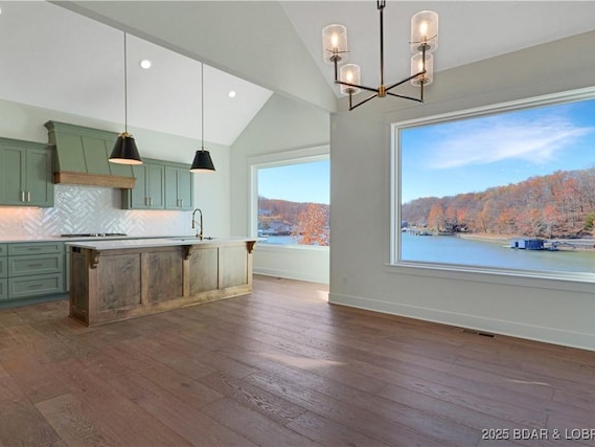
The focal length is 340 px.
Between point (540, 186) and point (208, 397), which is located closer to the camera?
point (208, 397)

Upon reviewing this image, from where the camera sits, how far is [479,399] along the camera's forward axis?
2.28 meters

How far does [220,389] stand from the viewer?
2.39 meters

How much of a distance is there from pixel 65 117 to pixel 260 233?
413 cm

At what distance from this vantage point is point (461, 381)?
2.53m

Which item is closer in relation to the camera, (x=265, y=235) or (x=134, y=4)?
(x=134, y=4)

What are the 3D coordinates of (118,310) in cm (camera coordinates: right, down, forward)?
(-212, 103, 402)

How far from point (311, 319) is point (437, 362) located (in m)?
1.58

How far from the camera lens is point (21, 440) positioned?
73.0 inches

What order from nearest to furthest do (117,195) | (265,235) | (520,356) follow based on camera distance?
(520,356), (117,195), (265,235)

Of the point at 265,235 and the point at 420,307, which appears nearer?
the point at 420,307

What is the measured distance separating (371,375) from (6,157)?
5495 mm

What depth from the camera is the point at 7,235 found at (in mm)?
5048

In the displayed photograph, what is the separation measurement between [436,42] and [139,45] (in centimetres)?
449

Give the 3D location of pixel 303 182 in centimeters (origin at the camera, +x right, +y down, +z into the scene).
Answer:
(13, -82, 680)

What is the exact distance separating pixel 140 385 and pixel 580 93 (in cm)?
454

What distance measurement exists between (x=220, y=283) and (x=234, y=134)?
13.2 ft

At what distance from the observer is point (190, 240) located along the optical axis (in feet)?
17.0

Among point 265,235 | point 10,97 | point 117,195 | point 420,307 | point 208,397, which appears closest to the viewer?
point 208,397

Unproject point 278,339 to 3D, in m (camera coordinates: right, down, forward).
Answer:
(-0.19, 1.16, 3.40)

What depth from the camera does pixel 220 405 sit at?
2.19 meters

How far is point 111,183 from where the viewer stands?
5823 millimetres

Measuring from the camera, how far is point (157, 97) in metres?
6.14
